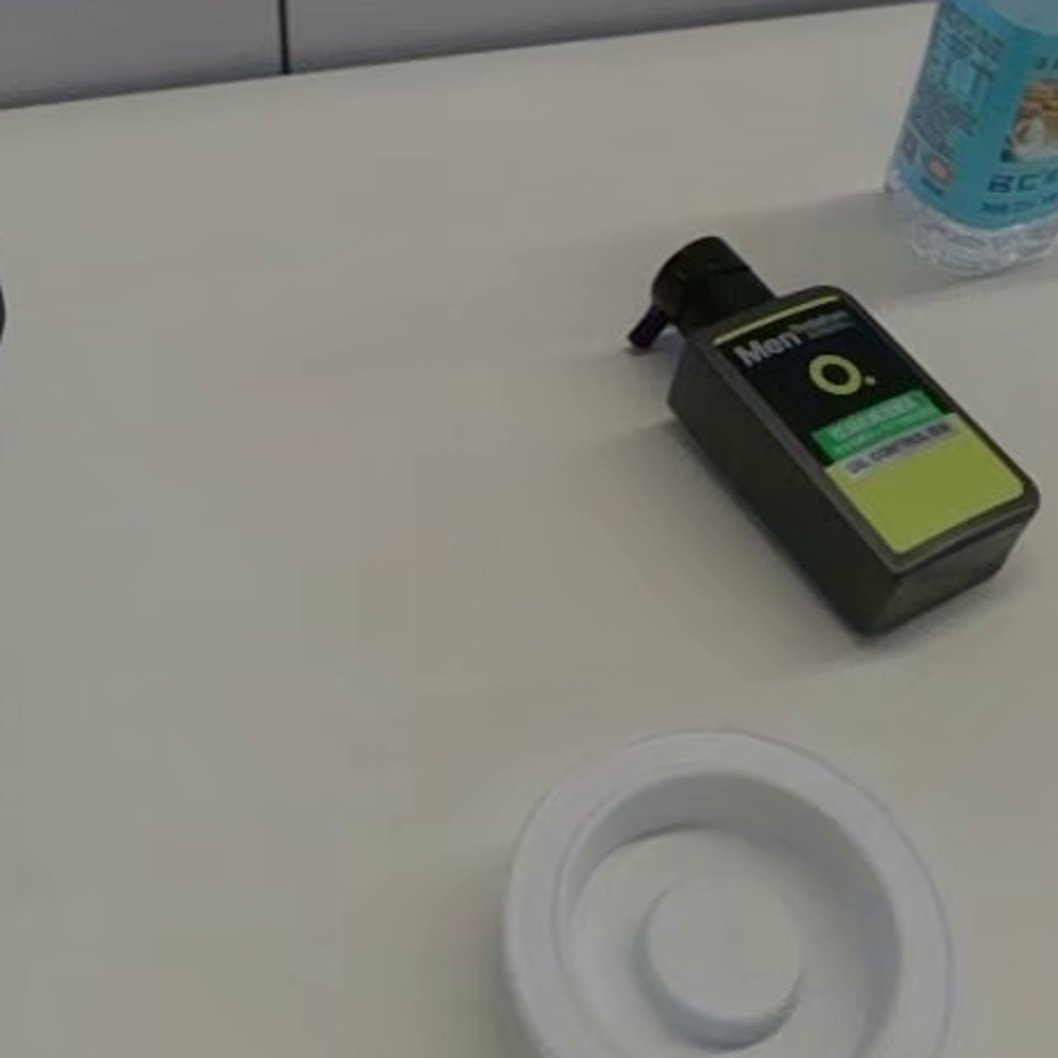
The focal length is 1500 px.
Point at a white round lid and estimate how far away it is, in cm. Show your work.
Location: (720, 933)
Endpoints: (504, 928), (945, 928)
Size in the image = 945 - 504 = 441 px
True size ≈ 10.2 cm
Distance from the camera = focal length * true size / size in the image = 1500 * 10.2 / 441 = 34.7 cm
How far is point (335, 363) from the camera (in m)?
0.51
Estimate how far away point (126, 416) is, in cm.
49.3
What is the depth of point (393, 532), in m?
0.46
